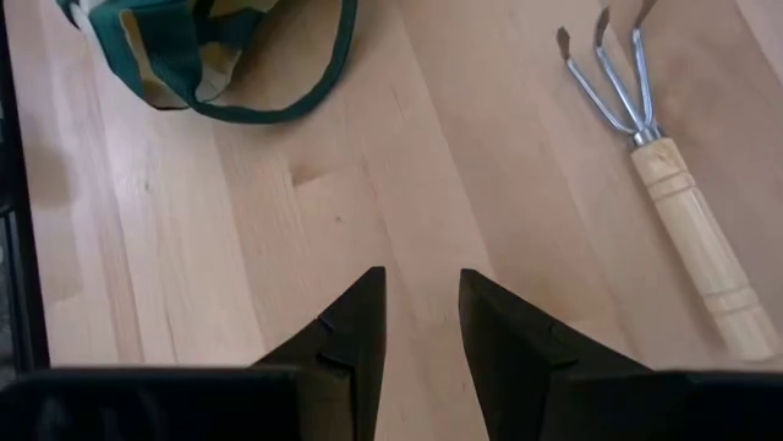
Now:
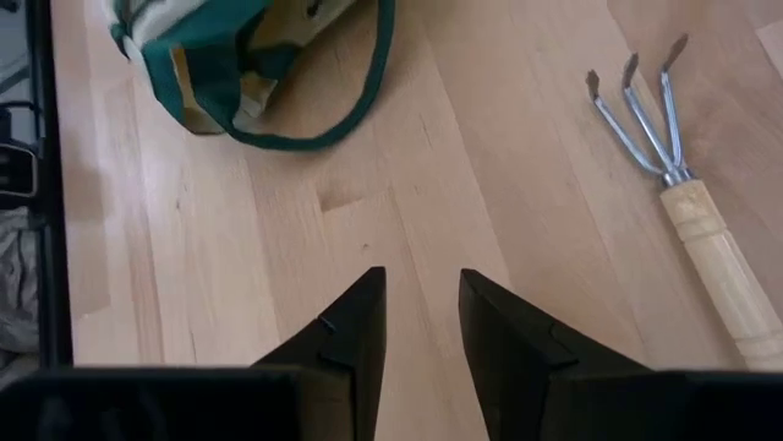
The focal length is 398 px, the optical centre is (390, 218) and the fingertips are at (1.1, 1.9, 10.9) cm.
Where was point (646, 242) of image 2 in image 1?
[618, 203]
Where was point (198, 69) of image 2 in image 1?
[152, 37]
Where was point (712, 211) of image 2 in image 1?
[682, 169]
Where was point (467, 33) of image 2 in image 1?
out of view
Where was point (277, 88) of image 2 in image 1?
[241, 59]
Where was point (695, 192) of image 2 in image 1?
[665, 151]
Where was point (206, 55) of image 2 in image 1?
[159, 22]
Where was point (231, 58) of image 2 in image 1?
[188, 25]
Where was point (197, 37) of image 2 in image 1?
[148, 2]
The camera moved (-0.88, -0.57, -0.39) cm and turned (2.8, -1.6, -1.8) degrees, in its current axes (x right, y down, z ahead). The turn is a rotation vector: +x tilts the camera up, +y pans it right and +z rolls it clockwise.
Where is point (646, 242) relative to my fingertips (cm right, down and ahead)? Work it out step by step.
Match in image 1: (618, 203)
Lens distortion: small, but the parallax is too slight for a reliable depth
Estimated depth ~ 18.1 cm
Right of the camera ~ 11.8 cm
Down from the camera ~ 1.1 cm
Offset = (right, down, depth) - fingertips = (11.8, 1.1, 18.1) - (1.1, 1.9, 10.9) = (10.7, -0.8, 7.2) cm
Would closing now pinch that exact spot? no
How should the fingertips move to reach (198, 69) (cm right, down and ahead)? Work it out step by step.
Match in image 1: (152, 37)
Lens distortion: small
With the camera's turn undone = (152, 37) rotated by (-2.8, 1.6, 1.8) degrees = (177, 56)
Parallax in x = 177 - 198 = -21 px
Pixels from centre = 177 - 390 = -213 px
Depth = (focal length * move right - pixels from centre * move ahead) / parallax = (398 * (-0.88) - (-213) * (-0.39)) / (-21) = (-350.24 - 83.07) / (-21) = -433.31 / (-21) = 20.6 cm
Right of the camera = (x - centre x) * depth / focal length = (198 - 390) * 20.6 / 398 = -9.9 cm
Down from the camera = (y - centre y) * depth / focal length = (69 - 218) * 20.6 / 398 = -7.7 cm
Offset = (right, down, depth) - fingertips = (-9.9, -7.7, 20.6) - (1.1, 1.9, 10.9) = (-11.0, -9.6, 9.7) cm
Would closing now pinch that exact spot? no
